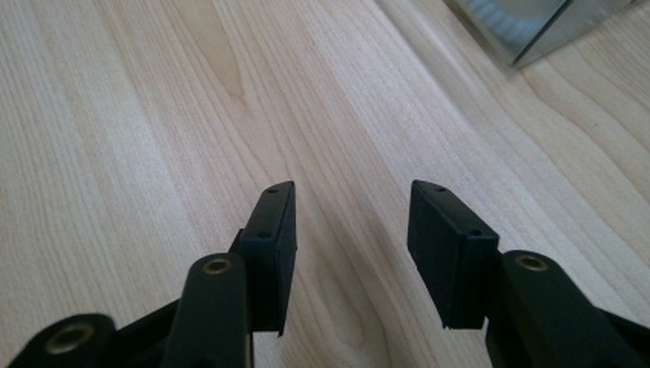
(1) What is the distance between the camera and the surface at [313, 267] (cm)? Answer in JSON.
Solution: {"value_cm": 12.1}
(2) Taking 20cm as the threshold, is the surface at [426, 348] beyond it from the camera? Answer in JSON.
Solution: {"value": false}
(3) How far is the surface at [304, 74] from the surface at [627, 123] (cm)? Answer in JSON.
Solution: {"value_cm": 13.1}
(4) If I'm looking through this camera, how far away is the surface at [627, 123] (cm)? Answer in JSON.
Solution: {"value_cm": 13.1}
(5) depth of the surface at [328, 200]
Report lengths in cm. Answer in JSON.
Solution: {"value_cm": 12.7}
